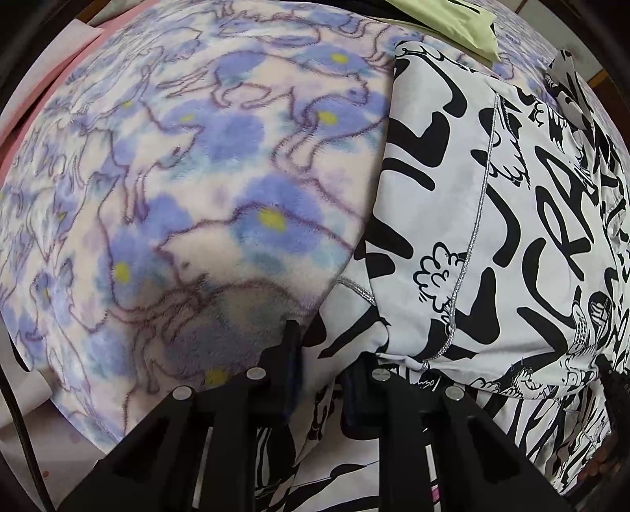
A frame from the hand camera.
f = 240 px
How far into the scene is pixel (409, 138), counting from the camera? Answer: Roughly 13.0 cm
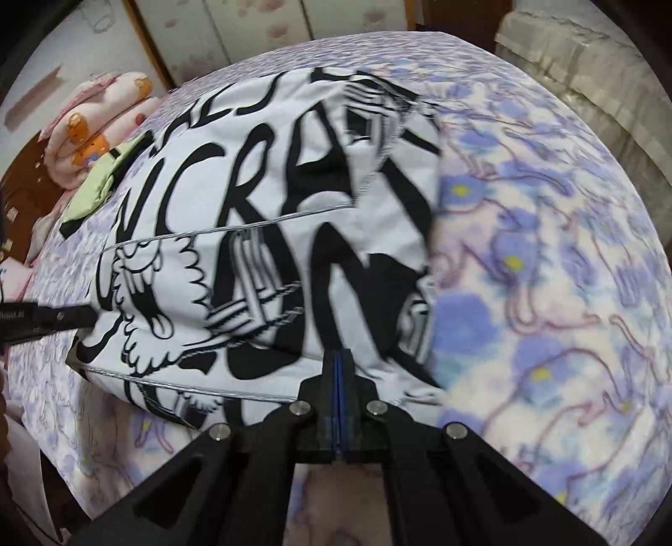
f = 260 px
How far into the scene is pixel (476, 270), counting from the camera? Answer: Roughly 15.6 cm
